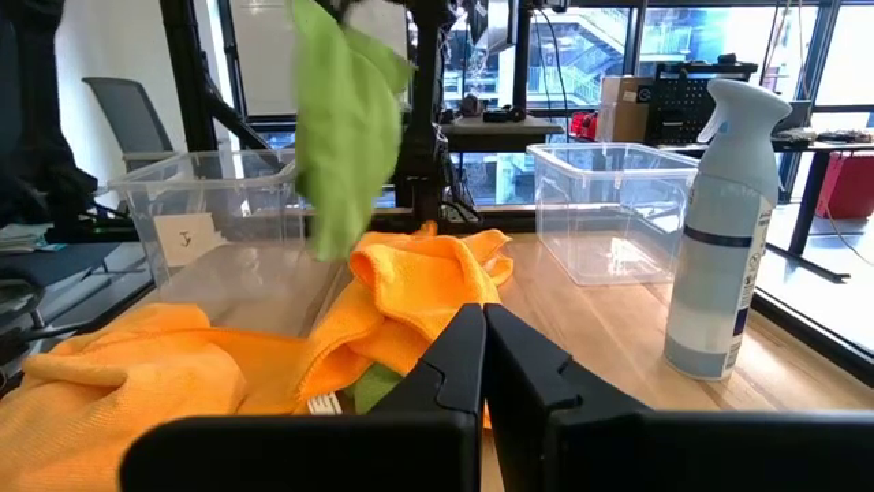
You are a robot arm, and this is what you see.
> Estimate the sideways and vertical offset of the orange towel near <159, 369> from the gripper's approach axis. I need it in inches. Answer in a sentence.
The in-plane displacement from the gripper axis to the orange towel near <159, 369> amounts to 8.0 inches left and 5.0 inches down.
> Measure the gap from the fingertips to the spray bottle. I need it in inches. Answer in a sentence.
I'd put it at 12.1 inches.
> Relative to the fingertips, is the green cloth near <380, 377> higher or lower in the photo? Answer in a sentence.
The green cloth near <380, 377> is lower in the photo.
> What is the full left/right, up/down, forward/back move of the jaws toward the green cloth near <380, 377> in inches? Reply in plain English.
2.3 inches left, 5.8 inches down and 6.8 inches forward from the fingertips.
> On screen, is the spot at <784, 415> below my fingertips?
Yes.
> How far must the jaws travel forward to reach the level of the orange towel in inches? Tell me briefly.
About 6.0 inches, forward only.
